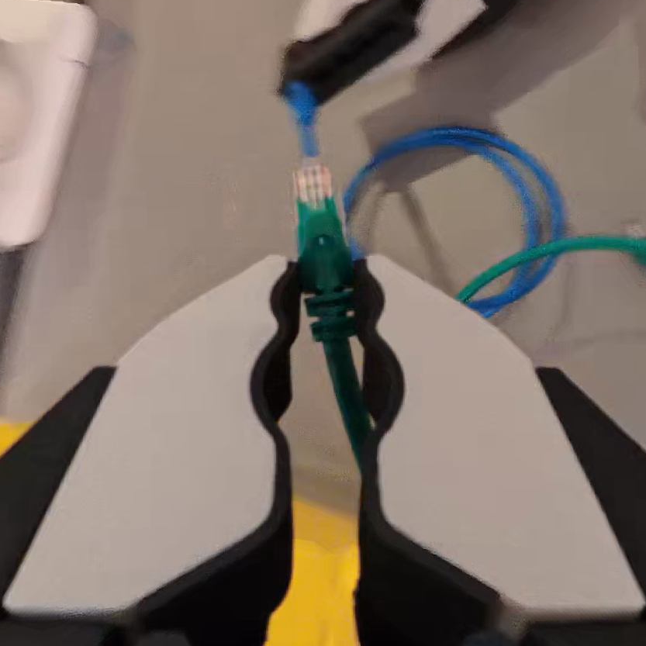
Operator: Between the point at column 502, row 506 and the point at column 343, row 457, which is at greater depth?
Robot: The point at column 343, row 457.
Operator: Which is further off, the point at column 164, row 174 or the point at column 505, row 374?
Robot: The point at column 164, row 174.
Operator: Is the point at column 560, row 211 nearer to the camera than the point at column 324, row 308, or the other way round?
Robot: The point at column 324, row 308.
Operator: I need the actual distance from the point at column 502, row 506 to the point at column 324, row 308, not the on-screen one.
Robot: About 6.8 cm.
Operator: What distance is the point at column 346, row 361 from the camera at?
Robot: About 13.4 cm.
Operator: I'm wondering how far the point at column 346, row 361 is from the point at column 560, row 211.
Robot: About 29.8 cm.
